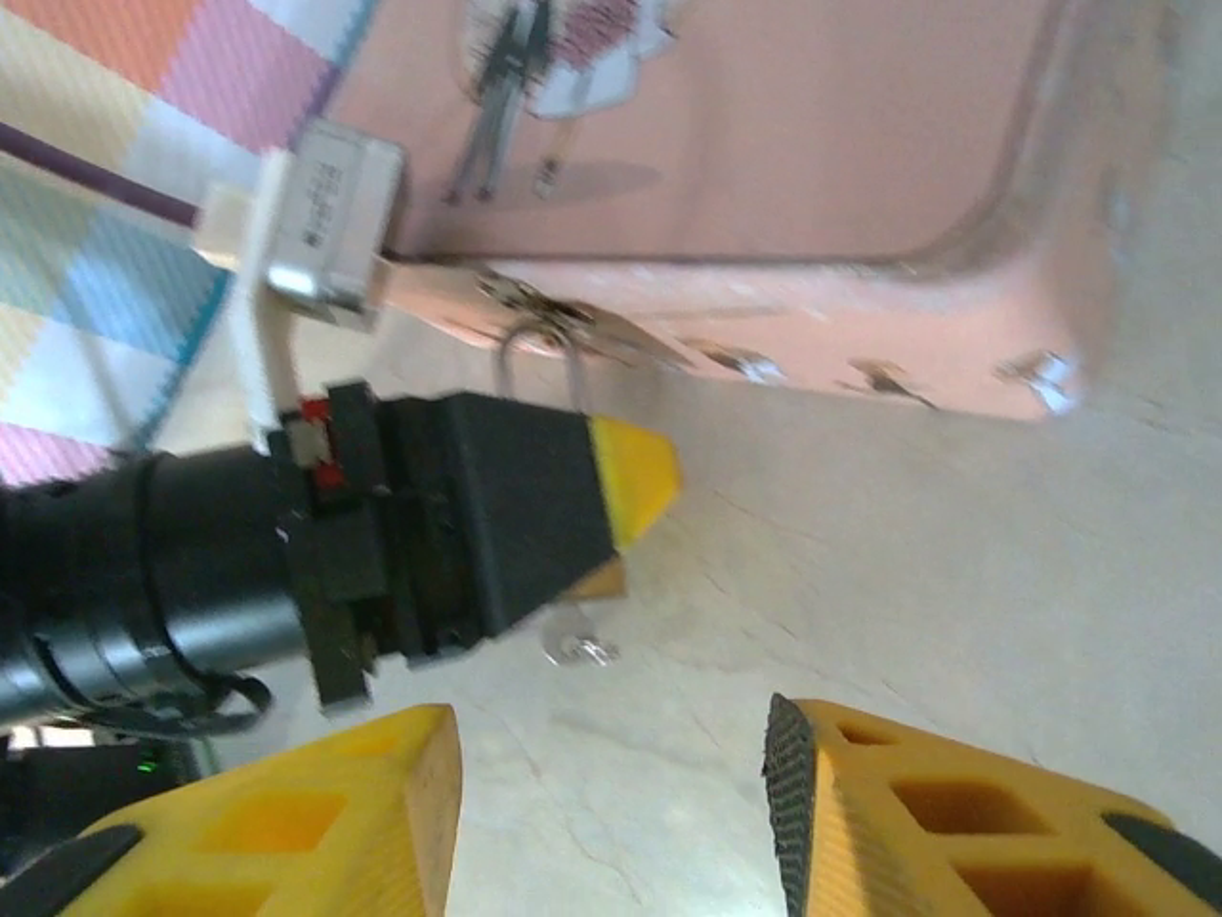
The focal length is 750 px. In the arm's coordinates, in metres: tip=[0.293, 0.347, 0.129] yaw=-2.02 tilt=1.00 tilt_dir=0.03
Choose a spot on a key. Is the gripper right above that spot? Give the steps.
Key: pixel (577, 644)
Going straight down, the gripper lands at: (901, 751)
Error right in the image ≈ -0.100 m
Error up in the image ≈ 0.035 m
Image right, in the arm's axes = (cos(yaw), sin(yaw)) = (cos(-2.02), sin(-2.02)) = (-0.434, -0.901)
Image up, in the arm's axes = (-sin(yaw), cos(yaw)) = (0.901, -0.434)
Move = error right · image right + error up · image up = -0.100 · (-0.434, -0.901) + 0.035 · (0.901, -0.434) = (0.075, 0.075) m
New position = tip + move = (0.293, 0.347) + (0.075, 0.075) = (0.368, 0.422) m
Length of the move = √(0.075² + 0.075²) = 0.106 m
Lined up (within 0.02 m)? 0.106 ≥ 0.02, so no
